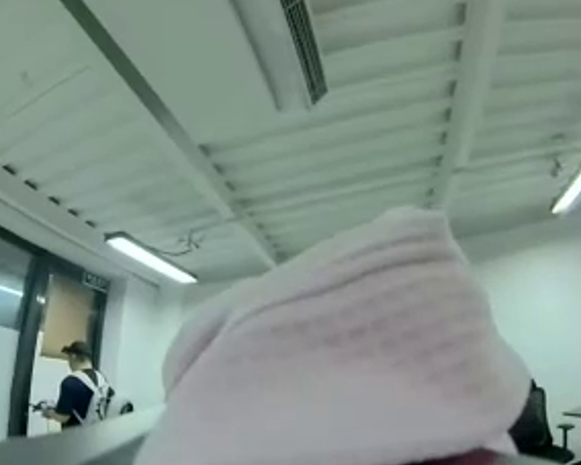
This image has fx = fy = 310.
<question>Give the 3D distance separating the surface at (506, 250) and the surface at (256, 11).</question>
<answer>I get 342 centimeters.</answer>
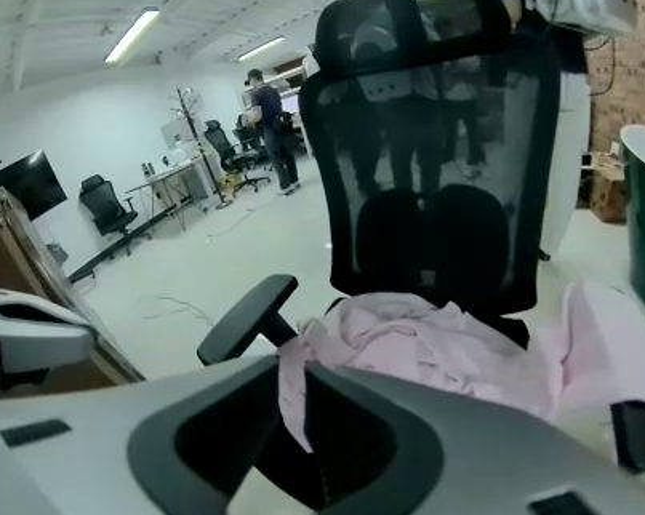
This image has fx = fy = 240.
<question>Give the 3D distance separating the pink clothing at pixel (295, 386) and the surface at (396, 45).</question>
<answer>I get 67 centimeters.</answer>
